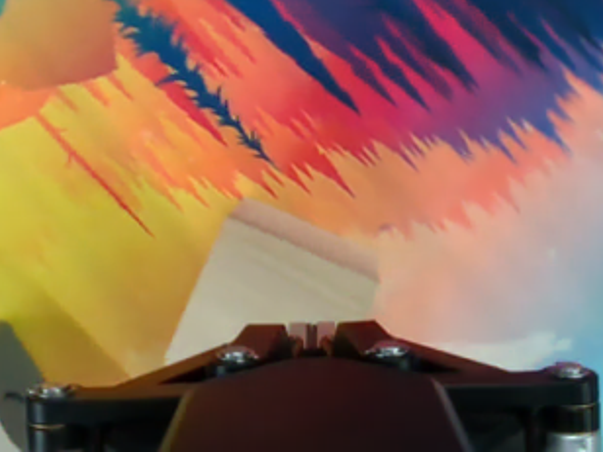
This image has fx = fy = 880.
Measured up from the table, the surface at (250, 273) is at 5.6 cm.
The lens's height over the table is 36.8 cm.
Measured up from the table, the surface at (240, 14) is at 0.0 cm.
